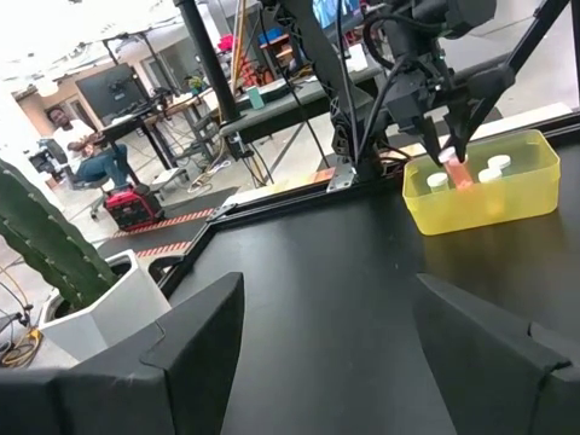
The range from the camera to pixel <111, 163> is 416.1 centimeters.
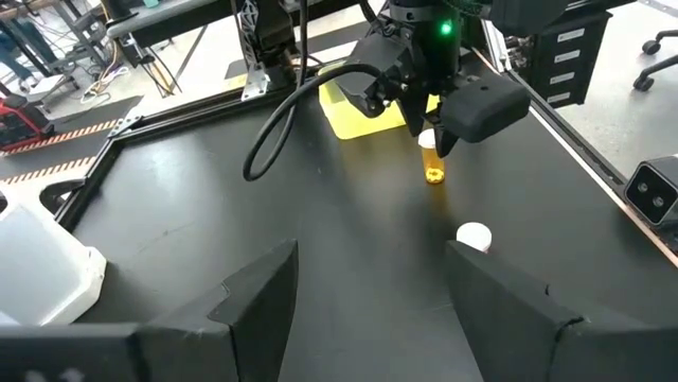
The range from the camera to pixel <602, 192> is 34.1 centimeters.
